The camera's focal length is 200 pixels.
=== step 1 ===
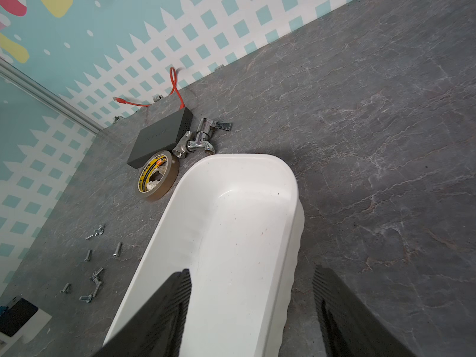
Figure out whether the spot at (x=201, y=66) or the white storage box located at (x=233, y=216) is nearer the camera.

I'd say the white storage box located at (x=233, y=216).

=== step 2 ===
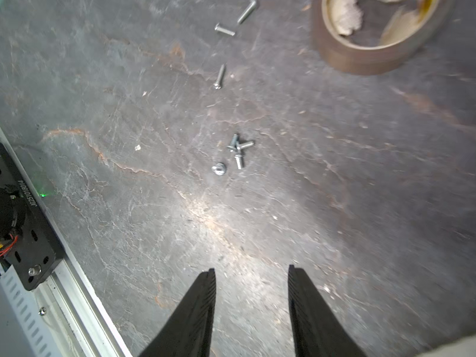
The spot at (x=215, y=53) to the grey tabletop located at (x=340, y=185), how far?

175 mm

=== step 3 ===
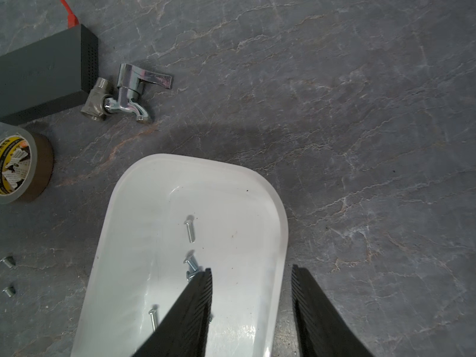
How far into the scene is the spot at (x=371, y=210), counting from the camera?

Close to 191 mm.

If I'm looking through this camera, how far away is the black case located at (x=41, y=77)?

Looks like 307 mm.

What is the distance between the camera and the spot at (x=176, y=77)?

274 mm, roughly.

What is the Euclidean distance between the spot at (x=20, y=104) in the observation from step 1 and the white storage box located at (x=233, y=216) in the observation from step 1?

I'd say 878 mm.

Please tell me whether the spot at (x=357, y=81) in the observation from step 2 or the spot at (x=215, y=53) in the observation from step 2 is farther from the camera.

the spot at (x=215, y=53) in the observation from step 2

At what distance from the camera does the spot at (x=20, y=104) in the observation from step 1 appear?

Somewhere near 706 mm.

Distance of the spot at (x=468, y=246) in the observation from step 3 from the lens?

Close to 168 mm.

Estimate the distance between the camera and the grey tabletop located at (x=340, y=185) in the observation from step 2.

Roughly 170 mm.

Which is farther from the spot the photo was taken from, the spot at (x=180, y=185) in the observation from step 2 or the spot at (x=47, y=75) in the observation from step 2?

The spot at (x=47, y=75) in the observation from step 2, by depth.

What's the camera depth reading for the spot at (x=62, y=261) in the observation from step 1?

About 490 mm.

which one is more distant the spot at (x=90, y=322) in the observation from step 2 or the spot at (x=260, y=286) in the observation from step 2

Looks like the spot at (x=90, y=322) in the observation from step 2.

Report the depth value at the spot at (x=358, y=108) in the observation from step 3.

Estimated at 207 mm.

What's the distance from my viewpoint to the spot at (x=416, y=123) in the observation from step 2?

Somewhere near 152 mm.

